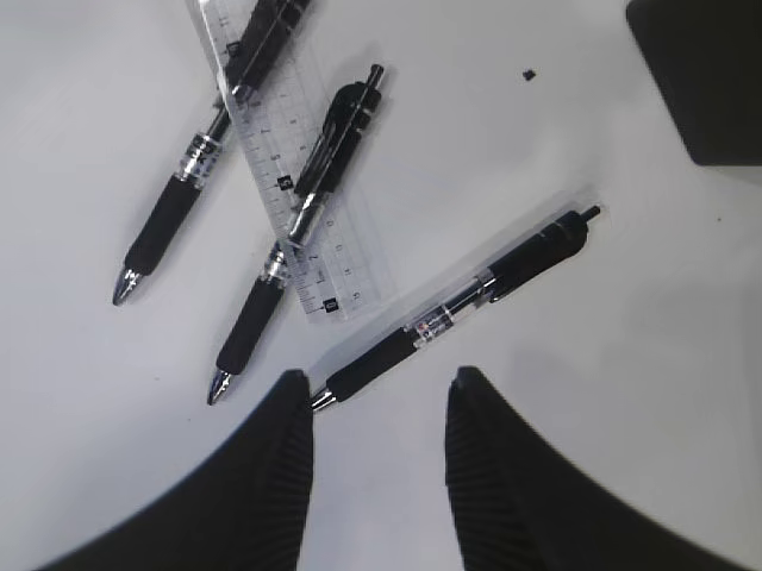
The axial distance from the jaws to the ruler at pixel column 292, row 168 is 4.6 in.
To be in line with the ruler at pixel column 292, row 168, the fingertips should slide 1.2 in to the left.
Seen from the hand camera, aiming at the ruler at pixel column 292, row 168 calls for a shift up.
